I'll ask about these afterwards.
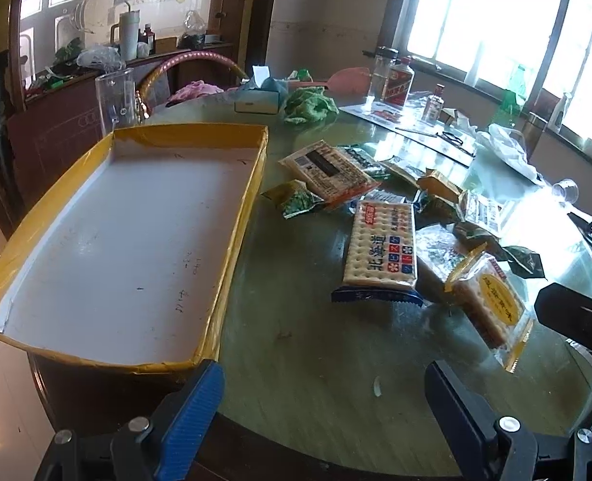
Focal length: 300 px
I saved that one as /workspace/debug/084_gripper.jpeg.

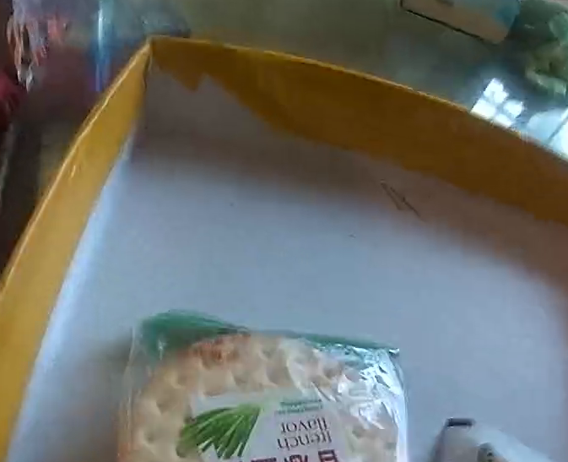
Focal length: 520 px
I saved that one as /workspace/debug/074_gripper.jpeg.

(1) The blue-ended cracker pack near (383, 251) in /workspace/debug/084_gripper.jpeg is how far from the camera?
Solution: 9.1 inches
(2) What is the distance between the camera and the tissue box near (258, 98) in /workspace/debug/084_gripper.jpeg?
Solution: 20.3 inches
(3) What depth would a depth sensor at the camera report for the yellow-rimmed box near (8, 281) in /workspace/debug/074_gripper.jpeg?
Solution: 3.9 inches
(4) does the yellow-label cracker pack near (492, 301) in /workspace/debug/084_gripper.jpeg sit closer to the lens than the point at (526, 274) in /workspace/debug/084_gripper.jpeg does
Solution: yes
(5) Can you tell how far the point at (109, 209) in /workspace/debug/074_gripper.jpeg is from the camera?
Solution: 6.3 inches
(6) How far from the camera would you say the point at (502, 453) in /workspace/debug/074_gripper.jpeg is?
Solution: 5.1 inches
